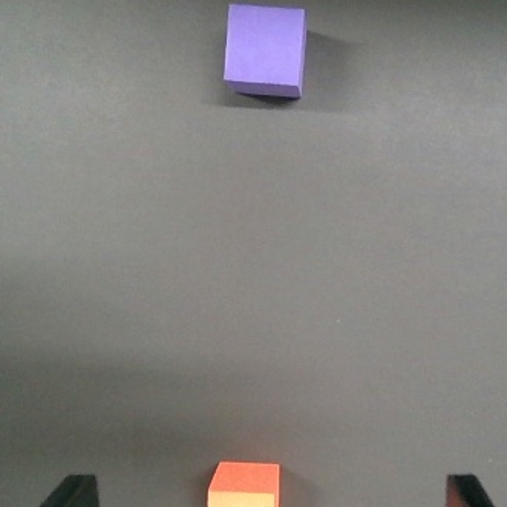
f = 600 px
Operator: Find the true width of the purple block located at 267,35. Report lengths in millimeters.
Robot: That'd be about 63 millimeters.
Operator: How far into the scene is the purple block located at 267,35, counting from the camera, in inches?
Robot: Looks like 18.9 inches.
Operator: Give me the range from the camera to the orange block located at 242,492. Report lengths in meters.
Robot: Maybe 0.532 meters.
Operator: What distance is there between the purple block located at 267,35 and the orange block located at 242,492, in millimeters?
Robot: Approximately 393 millimeters.
